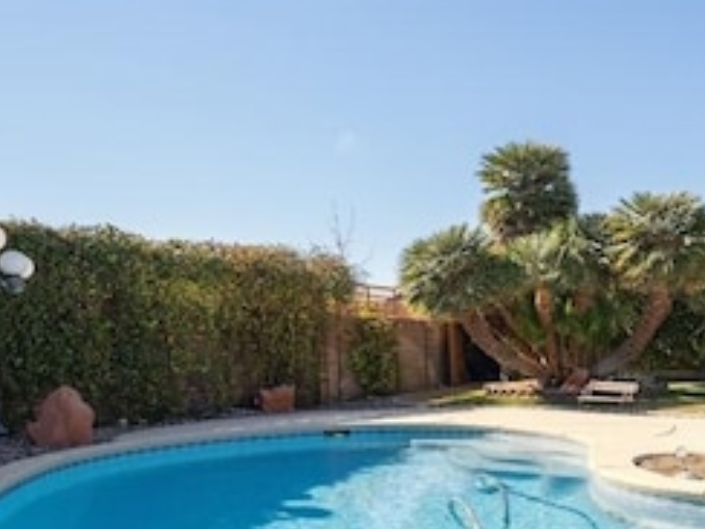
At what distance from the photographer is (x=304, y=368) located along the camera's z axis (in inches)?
775

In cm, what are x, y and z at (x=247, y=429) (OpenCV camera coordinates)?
(-181, 318, 1547)

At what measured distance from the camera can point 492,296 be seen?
1773 cm

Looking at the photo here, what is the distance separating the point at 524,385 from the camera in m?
19.2

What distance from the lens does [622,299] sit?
59.1 feet

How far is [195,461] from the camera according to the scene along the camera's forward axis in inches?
546

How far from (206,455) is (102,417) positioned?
3.05 meters

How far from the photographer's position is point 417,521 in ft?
29.7

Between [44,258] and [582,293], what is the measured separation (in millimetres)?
10806

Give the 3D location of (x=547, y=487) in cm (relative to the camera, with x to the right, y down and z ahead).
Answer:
(278, 321, 1043)

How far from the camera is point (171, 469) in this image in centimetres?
1330

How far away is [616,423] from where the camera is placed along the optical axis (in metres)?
13.7

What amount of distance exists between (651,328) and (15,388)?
13037 mm

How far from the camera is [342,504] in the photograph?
1023cm

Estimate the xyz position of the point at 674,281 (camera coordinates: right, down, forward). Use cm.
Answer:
(739, 35, 1632)

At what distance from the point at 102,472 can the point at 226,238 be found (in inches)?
307

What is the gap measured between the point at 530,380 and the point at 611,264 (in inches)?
167

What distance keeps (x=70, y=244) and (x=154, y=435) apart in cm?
400
